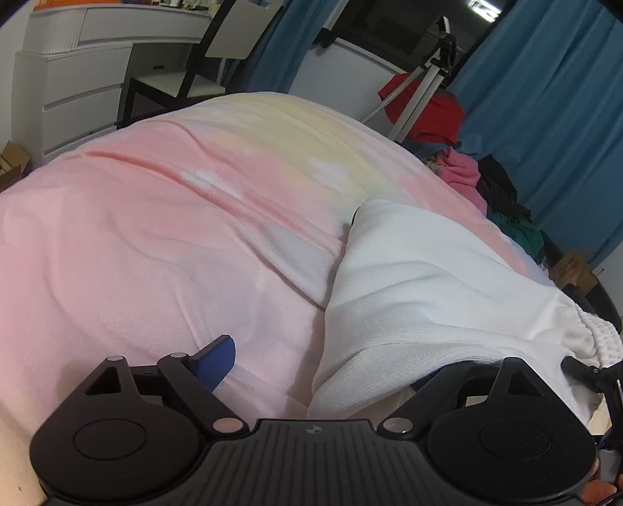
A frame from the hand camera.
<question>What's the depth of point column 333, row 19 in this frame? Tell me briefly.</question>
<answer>1.4 m.</answer>
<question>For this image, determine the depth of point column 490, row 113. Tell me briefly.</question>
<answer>Roughly 1.3 m from the viewpoint.</answer>
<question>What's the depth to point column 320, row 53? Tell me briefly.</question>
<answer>About 1.5 m.</answer>
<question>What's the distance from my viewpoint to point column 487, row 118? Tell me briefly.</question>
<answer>1.3 m.</answer>
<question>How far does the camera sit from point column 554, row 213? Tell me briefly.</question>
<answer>Looks like 1.5 m.</answer>
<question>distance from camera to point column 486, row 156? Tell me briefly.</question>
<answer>The depth is 1.5 m.</answer>
